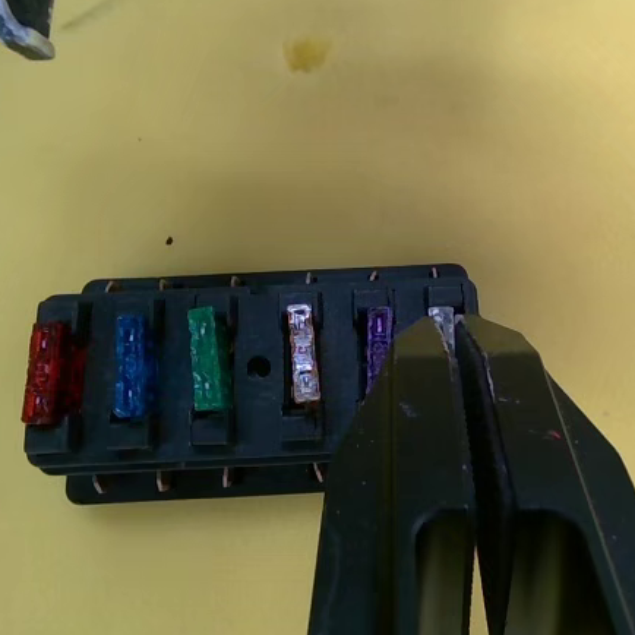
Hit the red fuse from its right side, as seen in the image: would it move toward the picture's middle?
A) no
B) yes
A

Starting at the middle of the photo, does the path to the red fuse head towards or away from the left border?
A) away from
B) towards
B

